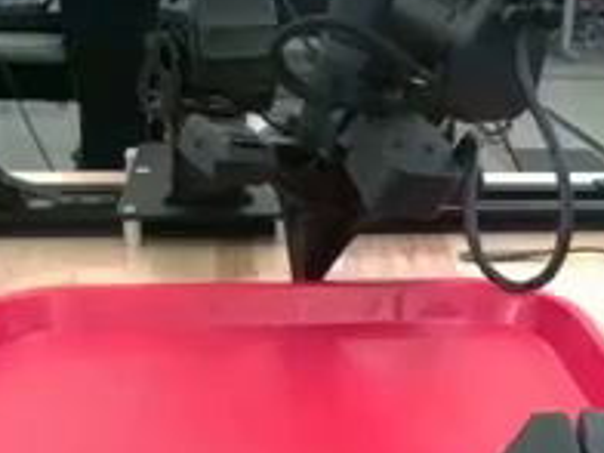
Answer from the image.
**Calculate the distance from the spot at pixel (340,164) to the spot at pixel (414,402). I need it in centimeters.**
14 centimeters

**does the spot at pixel (331,35) exceed 40 centimeters in distance from the camera
Write 1 for yes and 0 for no.**
1

**Estimate the camera's range to the spot at pixel (20,75). I need it in centimeters.**
117 centimeters

**How far back from the lens is the spot at pixel (414,402), in centimeters?**
50 centimeters

**Find the real distance, not the image one, between the spot at pixel (20,75) and the spot at pixel (482,451). I need it in centimeters.**
86 centimeters

**Camera distance of the spot at pixel (577,362), in centimeters?**
53 centimeters

**Distance of the spot at pixel (340,164) from the lens, in centimeters?**
56 centimeters

